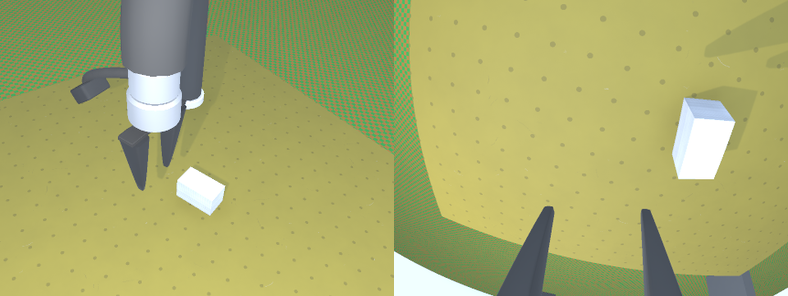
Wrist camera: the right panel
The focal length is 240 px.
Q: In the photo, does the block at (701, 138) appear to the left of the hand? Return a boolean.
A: False
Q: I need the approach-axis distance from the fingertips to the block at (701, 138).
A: 3.7 in.
